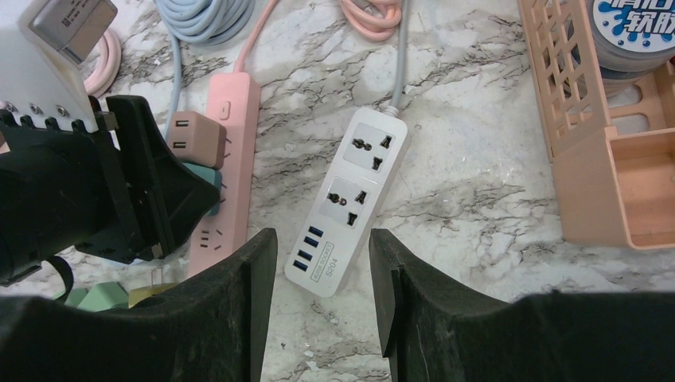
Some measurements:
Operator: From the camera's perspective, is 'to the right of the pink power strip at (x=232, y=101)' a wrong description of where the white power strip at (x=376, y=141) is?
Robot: no
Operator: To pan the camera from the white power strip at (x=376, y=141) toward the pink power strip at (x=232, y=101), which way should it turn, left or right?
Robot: left
